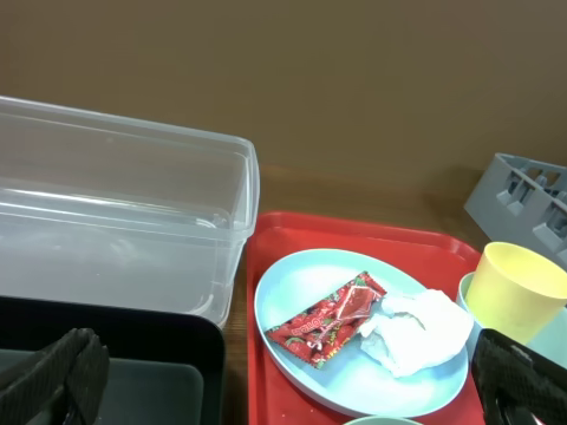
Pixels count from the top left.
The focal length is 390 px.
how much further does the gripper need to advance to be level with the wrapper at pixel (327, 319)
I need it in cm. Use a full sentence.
For the fingertips to be even with the wrapper at pixel (327, 319), the arm must advance 18.2cm.

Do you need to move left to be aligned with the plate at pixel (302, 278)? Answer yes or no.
No.

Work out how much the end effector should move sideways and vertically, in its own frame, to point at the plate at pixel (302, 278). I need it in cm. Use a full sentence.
The sideways and vertical offset from the gripper's axis to the plate at pixel (302, 278) is 1.3cm right and 15.4cm down.

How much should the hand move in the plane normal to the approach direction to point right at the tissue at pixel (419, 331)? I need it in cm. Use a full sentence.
The alignment correction needed for the tissue at pixel (419, 331) in the end effector's frame is 10.4cm right and 14.8cm down.

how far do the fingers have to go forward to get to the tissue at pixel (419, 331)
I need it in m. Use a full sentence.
In the pointing direction, the distance still to close between the jaws and the tissue at pixel (419, 331) is 0.164m.

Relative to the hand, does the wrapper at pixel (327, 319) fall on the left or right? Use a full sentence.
For alignment with the wrapper at pixel (327, 319), the direction of travel is right.

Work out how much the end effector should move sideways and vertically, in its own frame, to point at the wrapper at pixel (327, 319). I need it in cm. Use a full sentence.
The sideways and vertical offset from the gripper's axis to the wrapper at pixel (327, 319) is 3.2cm right and 15.2cm down.

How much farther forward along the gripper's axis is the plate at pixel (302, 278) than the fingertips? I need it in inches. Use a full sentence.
Projected onto the approach axis, the distance from the fingertips to the plate at pixel (302, 278) comes to 9.7in.

